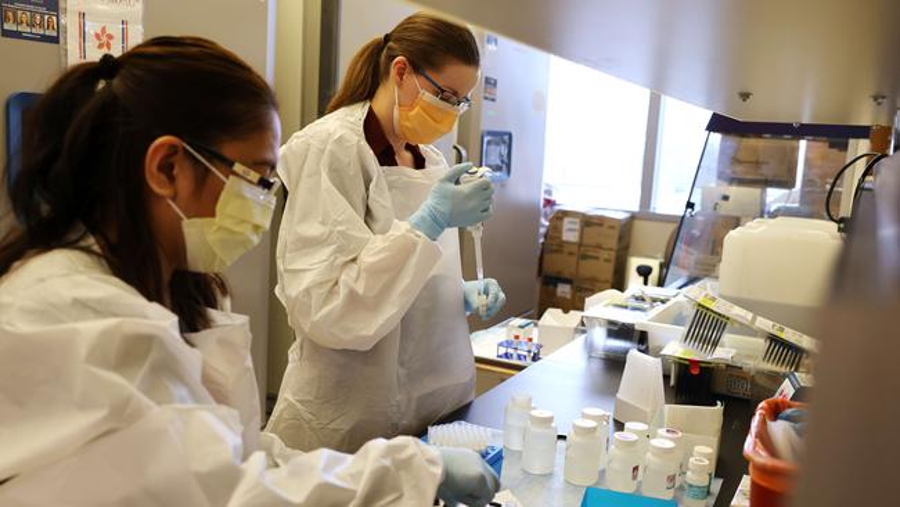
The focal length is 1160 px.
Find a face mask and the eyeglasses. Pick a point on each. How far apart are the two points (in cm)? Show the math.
Face mask: at (227, 225), depth ≈ 161.5 cm
Eyeglasses: at (237, 168), depth ≈ 159.0 cm
Gap in the image plane ≈ 7.9 cm
Depth gap = 161.5 − 159.0 = 2.5 cm
Total distance = √(gap in the image plane² + depth gap²) = √(7.9² + 2.5²) = 8.3 cm
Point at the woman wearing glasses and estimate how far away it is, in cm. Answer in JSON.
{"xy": [380, 247], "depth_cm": 197.7}
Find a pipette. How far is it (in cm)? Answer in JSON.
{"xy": [478, 241], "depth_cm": 236.7}
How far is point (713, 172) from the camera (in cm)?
345.2
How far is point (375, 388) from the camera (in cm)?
207.0
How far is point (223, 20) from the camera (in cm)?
257.1
